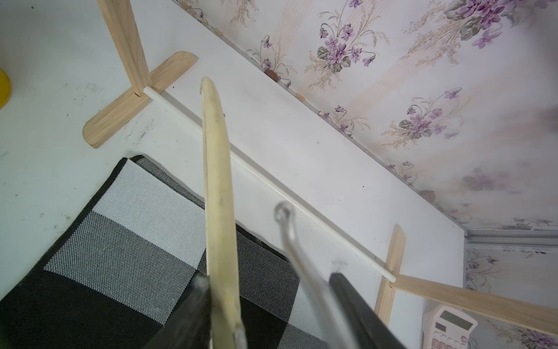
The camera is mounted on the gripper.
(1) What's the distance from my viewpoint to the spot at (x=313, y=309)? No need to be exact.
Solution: 343mm
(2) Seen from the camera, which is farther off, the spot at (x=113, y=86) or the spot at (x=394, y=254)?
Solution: The spot at (x=394, y=254)
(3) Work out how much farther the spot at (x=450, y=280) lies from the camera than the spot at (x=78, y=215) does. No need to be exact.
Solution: 231mm
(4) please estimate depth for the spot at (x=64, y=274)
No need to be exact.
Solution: 241mm
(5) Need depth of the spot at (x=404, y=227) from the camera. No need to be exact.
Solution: 484mm
